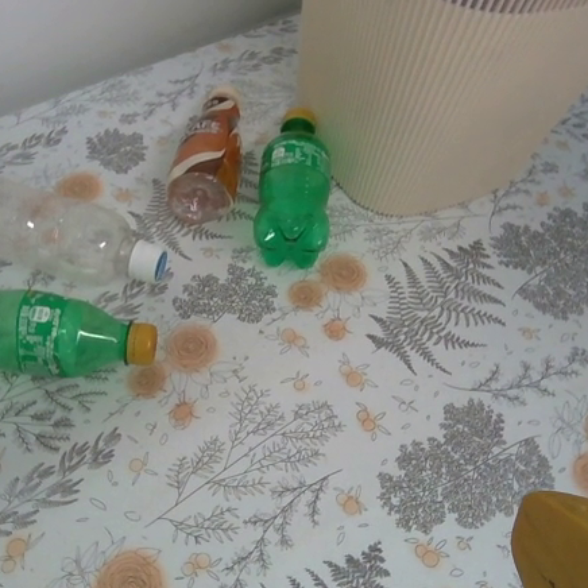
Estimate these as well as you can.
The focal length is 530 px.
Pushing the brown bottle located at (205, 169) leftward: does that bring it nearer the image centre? No.
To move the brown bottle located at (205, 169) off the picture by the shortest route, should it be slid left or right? Left.
